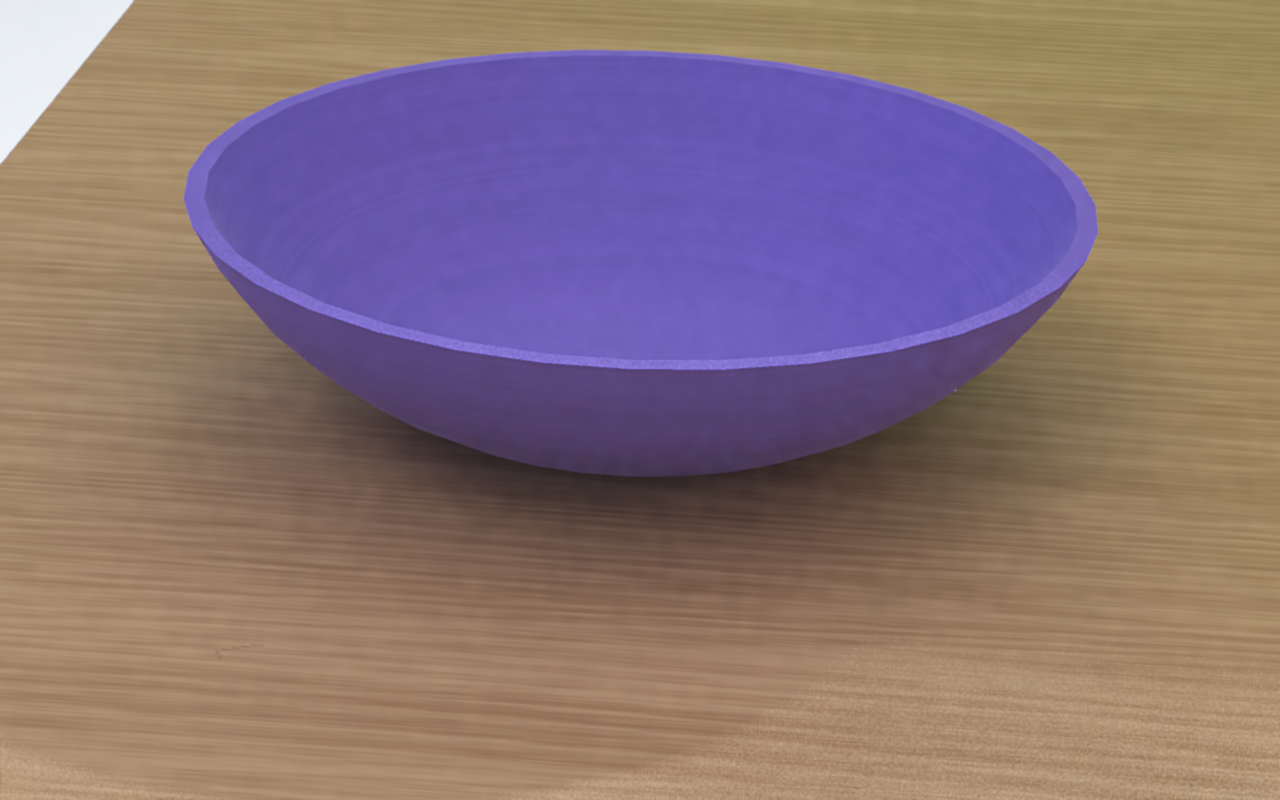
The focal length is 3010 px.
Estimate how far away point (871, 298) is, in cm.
48.3
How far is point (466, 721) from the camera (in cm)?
37.2
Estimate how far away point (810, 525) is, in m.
0.425
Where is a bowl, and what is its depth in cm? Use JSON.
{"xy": [639, 251], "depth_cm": 50.2}
